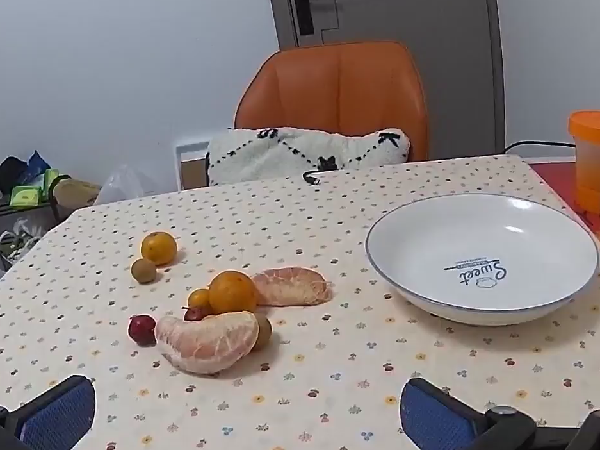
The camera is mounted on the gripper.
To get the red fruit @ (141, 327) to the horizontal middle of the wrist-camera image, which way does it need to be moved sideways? right
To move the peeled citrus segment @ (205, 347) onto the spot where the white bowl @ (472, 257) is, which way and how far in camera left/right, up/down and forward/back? 22.7 centimetres to the right, 6.3 centimetres up, 6.5 centimetres forward
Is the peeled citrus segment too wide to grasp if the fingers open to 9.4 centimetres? no
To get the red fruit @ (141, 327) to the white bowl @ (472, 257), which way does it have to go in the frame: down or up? up
